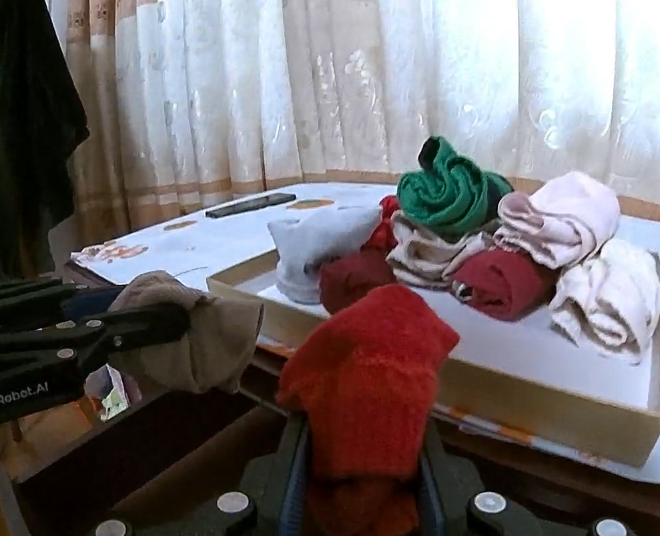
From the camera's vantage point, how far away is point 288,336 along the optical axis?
0.28m

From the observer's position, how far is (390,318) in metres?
0.11

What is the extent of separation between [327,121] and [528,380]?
0.80 metres

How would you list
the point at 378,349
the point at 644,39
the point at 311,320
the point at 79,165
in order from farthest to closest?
1. the point at 79,165
2. the point at 644,39
3. the point at 311,320
4. the point at 378,349

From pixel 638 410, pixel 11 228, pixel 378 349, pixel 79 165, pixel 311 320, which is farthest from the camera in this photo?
pixel 79 165

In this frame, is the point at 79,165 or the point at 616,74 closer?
the point at 616,74

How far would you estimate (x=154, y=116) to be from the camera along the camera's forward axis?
47.75 inches

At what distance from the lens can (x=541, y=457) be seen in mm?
162

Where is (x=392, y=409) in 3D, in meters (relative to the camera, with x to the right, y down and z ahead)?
(0.015, 0.034, 0.094)

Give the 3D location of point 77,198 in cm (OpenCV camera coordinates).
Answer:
(-106.6, -32.2, 148.2)

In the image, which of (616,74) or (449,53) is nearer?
(616,74)

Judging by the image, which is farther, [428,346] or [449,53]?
[449,53]

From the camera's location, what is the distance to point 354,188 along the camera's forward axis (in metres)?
0.82

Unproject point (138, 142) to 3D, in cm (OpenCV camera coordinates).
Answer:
(-69.9, -47.3, 134.1)

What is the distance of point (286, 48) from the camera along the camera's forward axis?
84.7 cm

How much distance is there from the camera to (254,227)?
0.59 metres

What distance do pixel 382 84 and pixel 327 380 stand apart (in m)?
0.77

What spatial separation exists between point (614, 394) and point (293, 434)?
188 mm

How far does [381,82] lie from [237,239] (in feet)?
1.50

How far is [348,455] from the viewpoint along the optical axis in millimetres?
91

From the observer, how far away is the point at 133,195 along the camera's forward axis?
4.786ft

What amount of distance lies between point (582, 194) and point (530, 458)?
0.754 ft

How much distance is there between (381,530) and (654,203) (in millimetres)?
689
